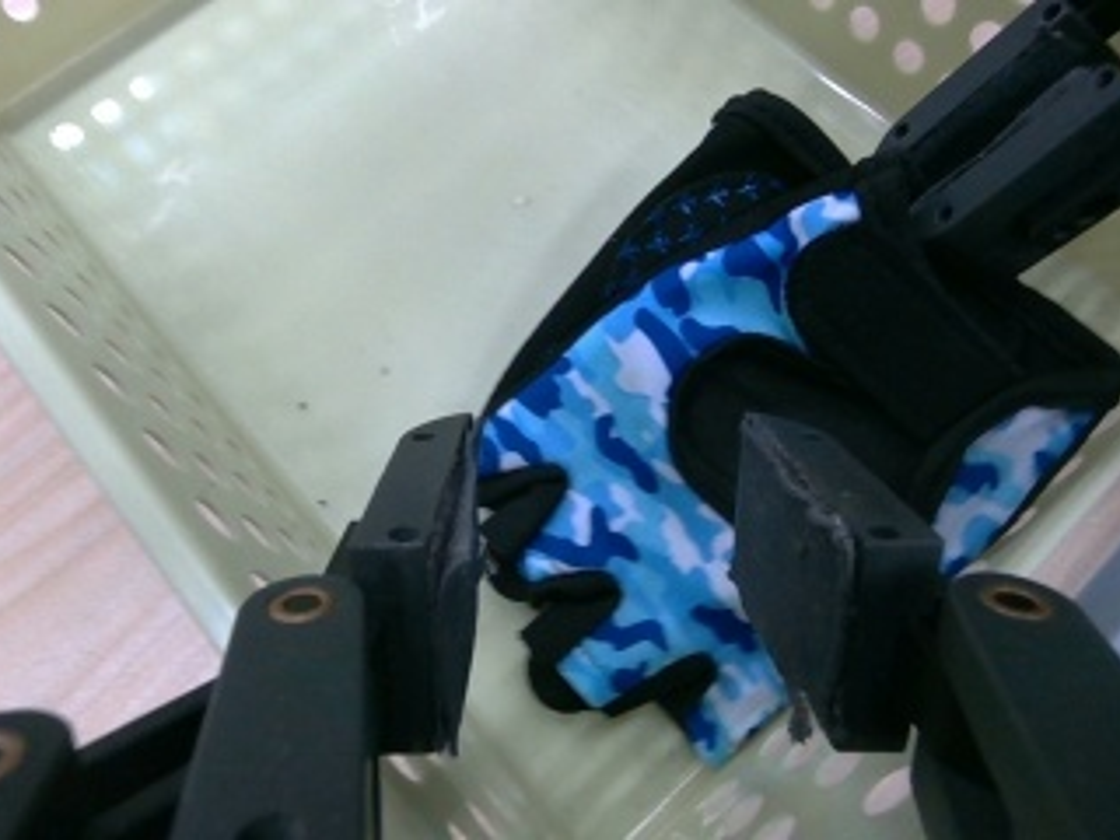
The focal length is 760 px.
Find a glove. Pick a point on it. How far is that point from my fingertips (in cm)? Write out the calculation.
Where the fingertips would meet: pixel (614, 470), depth ≈ 11.4 cm
Glove: pixel (757, 302), depth ≈ 14.5 cm
Forward = object depth - fingertip depth = 14.5 - 11.4 = 3.1 cm
Right of the fingertips ≈ 3.0 cm
Down from the fingertips ≈ -3.0 cm
Distance = sqrt(forward^2 + right^2 + down^2) = sqrt(3.1^2 + 3.0^2 + (-3.0)^2) = 5.3 cm
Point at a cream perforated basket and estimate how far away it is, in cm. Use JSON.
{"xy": [264, 204], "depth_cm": 21.1}
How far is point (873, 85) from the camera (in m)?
0.214
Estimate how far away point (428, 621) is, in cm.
7.3
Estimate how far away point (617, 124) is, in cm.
21.8
